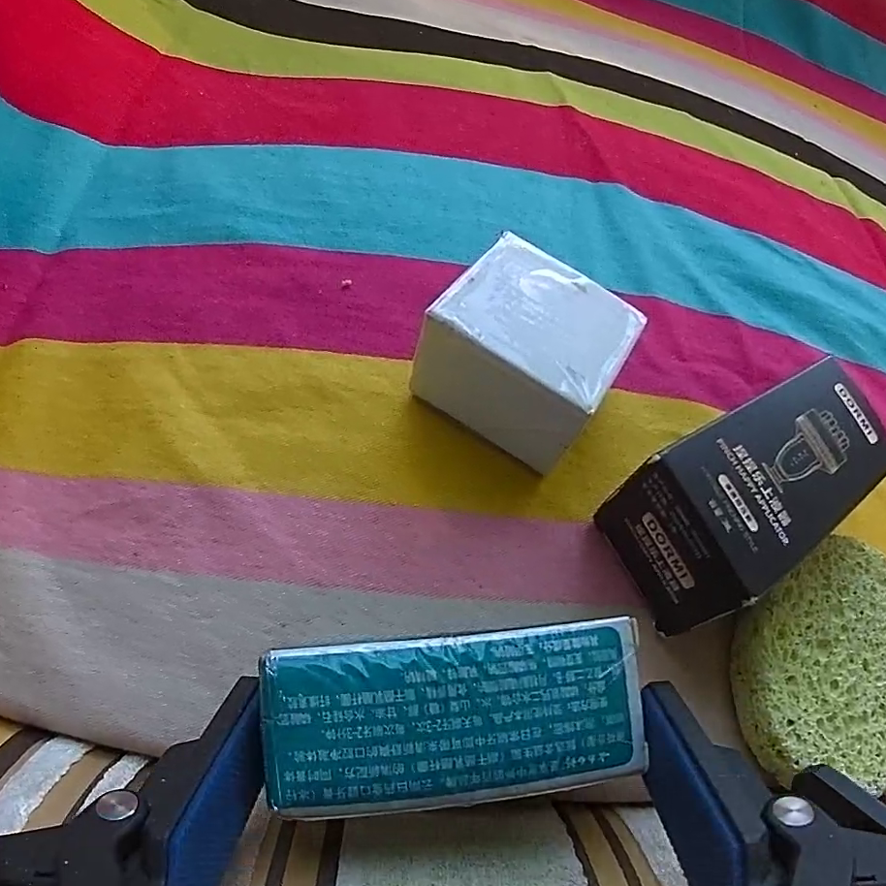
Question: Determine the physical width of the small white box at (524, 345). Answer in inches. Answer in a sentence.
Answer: A gripper closing on the small white box at (524, 345) needs an opening of about 1.8 inches.

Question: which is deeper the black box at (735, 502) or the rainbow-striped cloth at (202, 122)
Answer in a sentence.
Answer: Of the black box at (735, 502) and the rainbow-striped cloth at (202, 122), the one sitting further away is the rainbow-striped cloth.

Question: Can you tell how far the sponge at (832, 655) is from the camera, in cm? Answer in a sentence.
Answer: In this image, the depth of the sponge at (832, 655) is roughly 13.8 centimeters.

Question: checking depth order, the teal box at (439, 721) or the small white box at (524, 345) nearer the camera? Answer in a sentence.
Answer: Looking at the teal box at (439, 721) and the small white box at (524, 345), the camera sits closer to the teal box.

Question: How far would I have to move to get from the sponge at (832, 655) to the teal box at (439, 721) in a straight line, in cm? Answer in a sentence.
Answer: From the sponge at (832, 655) to the teal box at (439, 721) it is 11.4 centimeters.

